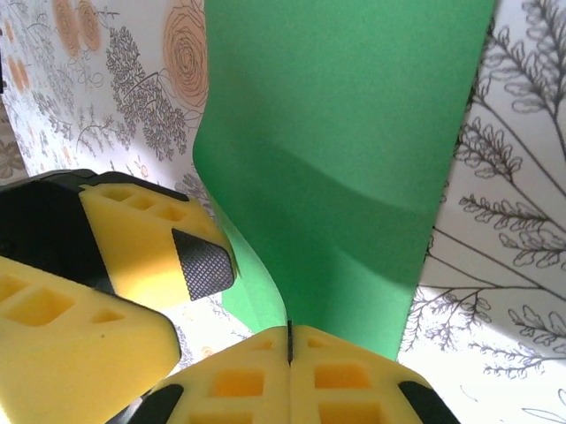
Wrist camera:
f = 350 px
Which is the more distant of the point at <489, 119> and the point at <350, 237>?
Answer: The point at <350, 237> is further.
How far off is the point at <157, 307> from whoever took this picture, in inches?
Answer: Looks like 5.2 in.
Camera-to-point at <506, 207> range, in inches?
Answer: Around 3.0 in.
please estimate depth for the point at <51, 239>
I need it in inches.
Answer: Depth: 5.3 in.
Tell me if the point at <318, 344> is nearer to the camera than 1.3 in.
Answer: no
How far away does the point at <20, 237> sit from the point where this was shot, in inches?
Answer: 4.9 in or so.
Compute the norm of the vector from the point at <20, 237> to the point at <489, 119>. I need it in inches.
Answer: It comes to 6.0 in.
Distance between the point at <318, 344> and the point at <506, 207> please
I need it in inches.
Answer: approx 2.1 in
